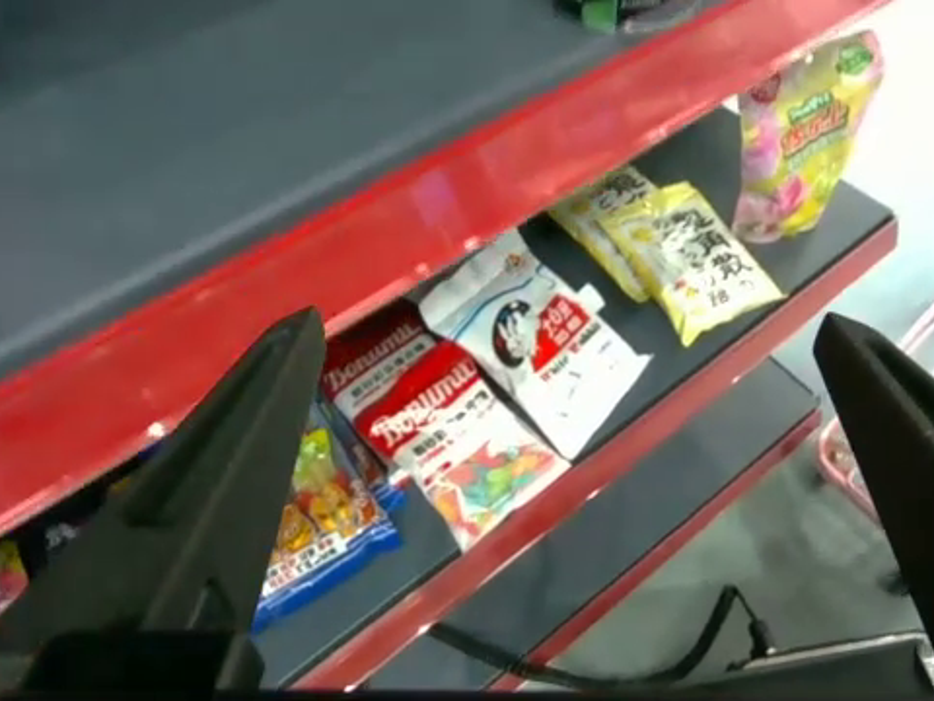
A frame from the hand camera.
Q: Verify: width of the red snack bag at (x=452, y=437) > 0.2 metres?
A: Nope.
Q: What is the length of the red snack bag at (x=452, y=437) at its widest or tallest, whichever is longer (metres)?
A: Approx. 0.168 metres.
